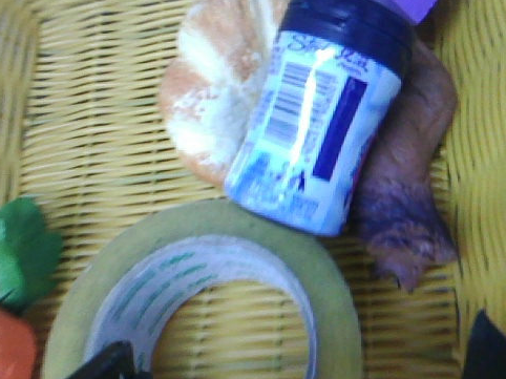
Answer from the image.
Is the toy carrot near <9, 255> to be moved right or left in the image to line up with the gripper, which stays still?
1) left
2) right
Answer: 2
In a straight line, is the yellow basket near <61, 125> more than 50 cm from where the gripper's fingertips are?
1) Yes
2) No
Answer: 2
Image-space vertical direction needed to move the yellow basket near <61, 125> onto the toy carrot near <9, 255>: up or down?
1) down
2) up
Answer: 1
